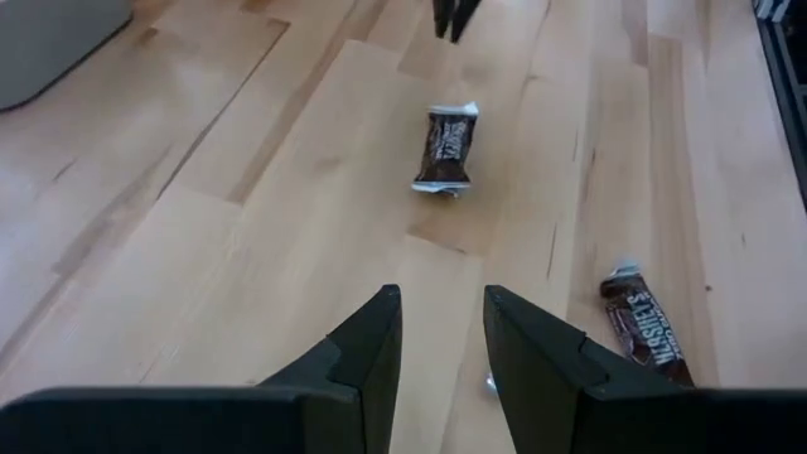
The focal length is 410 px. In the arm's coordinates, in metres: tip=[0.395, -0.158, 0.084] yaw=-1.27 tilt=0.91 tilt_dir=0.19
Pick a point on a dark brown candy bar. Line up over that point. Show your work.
Dark brown candy bar: at (639, 322)
Going straight down, the gripper lands at: (403, 375)
Gap right in the picture ≈ 0.111 m
Gap up in the picture ≈ 0.024 m
Picture right, in the arm's axes = (cos(yaw), sin(yaw)) = (cos(-1.27), sin(-1.27)) = (0.296, -0.955)
Picture up, in the arm's axes = (-sin(yaw), cos(yaw)) = (0.955, 0.296)
Move = gap right * picture right + gap up * picture up = 0.111 * (0.296, -0.955) + 0.024 * (0.955, 0.296) = (0.056, -0.099) m
Target = tip + move = (0.395, -0.158) + (0.056, -0.099) = (0.451, -0.257) m
Distance to move = sqrt(0.056^2 + (-0.099)^2) = 0.114 m
Lined up to begin with (within 0.02 m)? 0.114 >= 0.02, so no
